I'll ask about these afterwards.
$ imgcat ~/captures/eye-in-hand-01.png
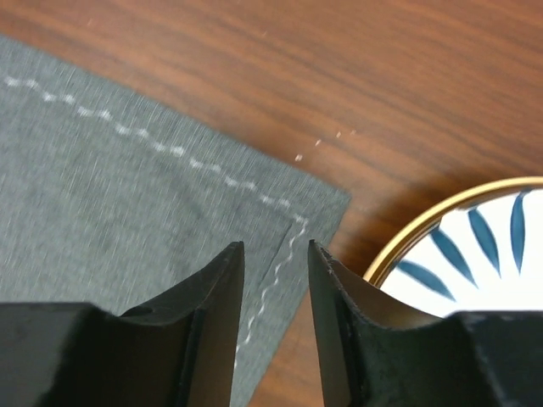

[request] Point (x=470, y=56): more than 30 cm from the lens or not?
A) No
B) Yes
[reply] A
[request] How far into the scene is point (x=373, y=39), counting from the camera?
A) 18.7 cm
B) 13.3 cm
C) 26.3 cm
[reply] A
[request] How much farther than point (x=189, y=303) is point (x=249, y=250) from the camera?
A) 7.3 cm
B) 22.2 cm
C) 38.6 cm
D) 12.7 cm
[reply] D
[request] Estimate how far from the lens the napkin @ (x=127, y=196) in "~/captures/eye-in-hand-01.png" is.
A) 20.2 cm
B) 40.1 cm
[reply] A
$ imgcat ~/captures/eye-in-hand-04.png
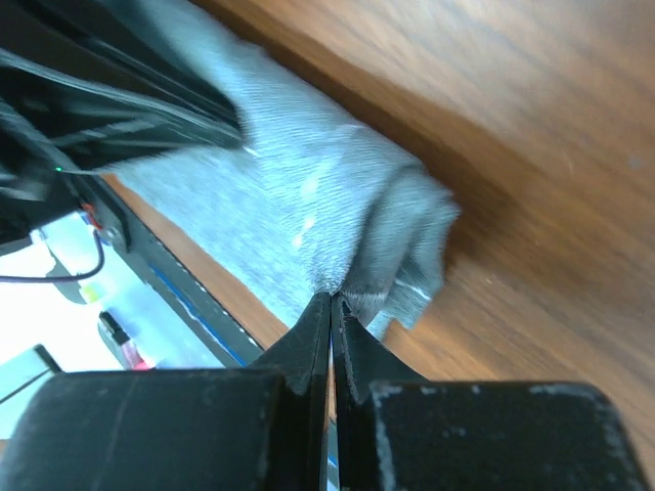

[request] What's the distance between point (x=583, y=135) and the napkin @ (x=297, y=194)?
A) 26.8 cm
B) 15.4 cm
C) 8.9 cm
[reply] C
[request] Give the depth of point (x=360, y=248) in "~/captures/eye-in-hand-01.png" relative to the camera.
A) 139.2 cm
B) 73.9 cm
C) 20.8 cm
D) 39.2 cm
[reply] C
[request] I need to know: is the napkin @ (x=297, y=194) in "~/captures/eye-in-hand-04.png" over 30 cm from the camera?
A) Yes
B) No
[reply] B
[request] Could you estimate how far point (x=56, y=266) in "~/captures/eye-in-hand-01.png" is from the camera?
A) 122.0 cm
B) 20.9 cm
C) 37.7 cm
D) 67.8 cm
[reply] B
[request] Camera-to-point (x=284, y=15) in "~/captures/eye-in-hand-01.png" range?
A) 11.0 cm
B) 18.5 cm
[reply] B
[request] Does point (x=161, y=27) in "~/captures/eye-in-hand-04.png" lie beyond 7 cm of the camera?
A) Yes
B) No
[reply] A
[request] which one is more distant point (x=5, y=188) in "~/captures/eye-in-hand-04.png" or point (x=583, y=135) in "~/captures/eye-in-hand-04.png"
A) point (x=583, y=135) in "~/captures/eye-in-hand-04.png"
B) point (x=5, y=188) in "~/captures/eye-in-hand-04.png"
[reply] B
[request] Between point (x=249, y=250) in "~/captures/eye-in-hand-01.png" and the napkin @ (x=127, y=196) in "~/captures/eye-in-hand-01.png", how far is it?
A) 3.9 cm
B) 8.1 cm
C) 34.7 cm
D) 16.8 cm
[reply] B
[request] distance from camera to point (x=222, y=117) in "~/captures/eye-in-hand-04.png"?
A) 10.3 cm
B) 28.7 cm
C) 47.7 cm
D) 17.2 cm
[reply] D
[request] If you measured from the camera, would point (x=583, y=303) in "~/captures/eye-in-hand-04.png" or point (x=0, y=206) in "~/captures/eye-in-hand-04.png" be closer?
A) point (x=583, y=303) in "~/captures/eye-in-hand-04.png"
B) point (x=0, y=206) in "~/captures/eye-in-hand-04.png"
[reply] A
